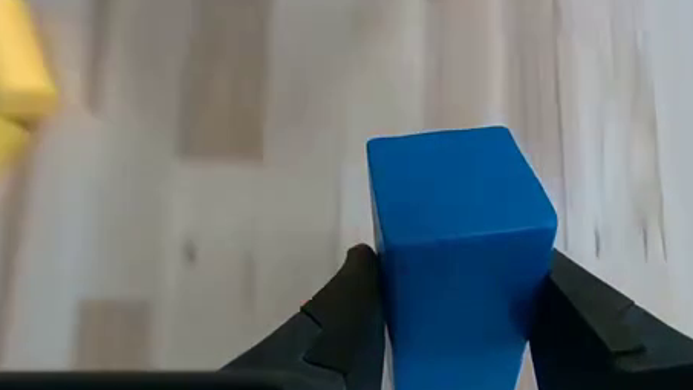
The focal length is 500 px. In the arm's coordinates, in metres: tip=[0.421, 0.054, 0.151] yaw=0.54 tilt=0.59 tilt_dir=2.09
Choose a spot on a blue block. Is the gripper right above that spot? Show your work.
Blue block: at (461, 253)
Going straight down, the gripper lands at: (438, 270)
Error right in the picture: about 0.001 m
Error up in the picture: about 0.001 m
Picture right, in the arm's axes = (cos(yaw), sin(yaw)) = (cos(0.54), sin(0.54)) = (0.858, 0.514)
Picture up, in the arm's axes = (-sin(yaw), cos(yaw)) = (-0.514, 0.858)
Move = error right * picture right + error up * picture up = 0.001 * (0.858, 0.514) + 0.001 * (-0.514, 0.858) = (0.000, 0.001) m
Target = tip + move = (0.421, 0.054) + (0.000, 0.001) = (0.421, 0.055) m
Length of the move = sqrt(0.000^2 + 0.001^2) = 0.001 m
Lined up (within 0.02 m)? 0.001 < 0.02, so yes
